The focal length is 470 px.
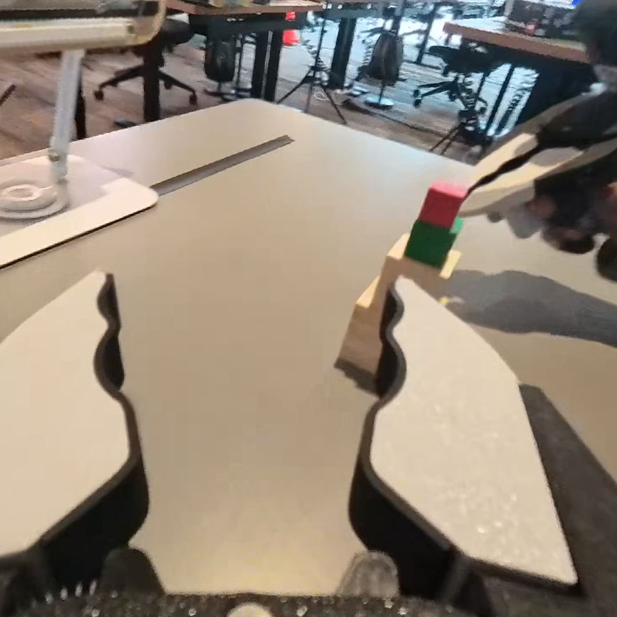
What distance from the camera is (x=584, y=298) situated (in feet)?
1.612

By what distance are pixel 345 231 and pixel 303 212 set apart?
0.055 metres

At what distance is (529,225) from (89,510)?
1.345 feet

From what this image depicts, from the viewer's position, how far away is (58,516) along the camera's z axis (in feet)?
0.197

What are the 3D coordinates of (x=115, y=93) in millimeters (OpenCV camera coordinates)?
(-1369, -1511, 3183)

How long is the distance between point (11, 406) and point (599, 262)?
0.470m

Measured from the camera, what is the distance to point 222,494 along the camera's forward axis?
0.243m

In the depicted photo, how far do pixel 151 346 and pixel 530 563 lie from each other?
11.38 inches

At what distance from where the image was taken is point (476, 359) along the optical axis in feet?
0.327

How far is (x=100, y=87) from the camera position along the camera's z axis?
3000 mm

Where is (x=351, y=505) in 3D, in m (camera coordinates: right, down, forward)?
(0.007, 0.034, 0.082)

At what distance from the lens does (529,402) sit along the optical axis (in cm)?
9.0

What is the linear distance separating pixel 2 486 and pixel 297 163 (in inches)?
24.63

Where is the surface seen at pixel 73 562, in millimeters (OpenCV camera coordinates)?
(-33, 36, 62)

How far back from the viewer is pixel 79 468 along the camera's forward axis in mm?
67

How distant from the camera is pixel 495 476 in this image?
75mm

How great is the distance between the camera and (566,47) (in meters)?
1.545
